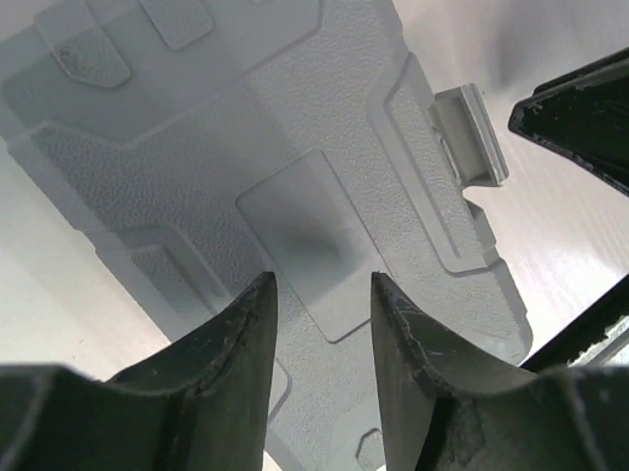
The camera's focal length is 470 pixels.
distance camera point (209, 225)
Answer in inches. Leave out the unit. 5.6
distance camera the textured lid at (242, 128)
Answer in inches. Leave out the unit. 5.3
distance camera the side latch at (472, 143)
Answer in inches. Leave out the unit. 6.7
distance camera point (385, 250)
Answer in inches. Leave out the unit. 6.3
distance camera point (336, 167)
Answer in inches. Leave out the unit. 5.7
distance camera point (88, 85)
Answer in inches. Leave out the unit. 4.8
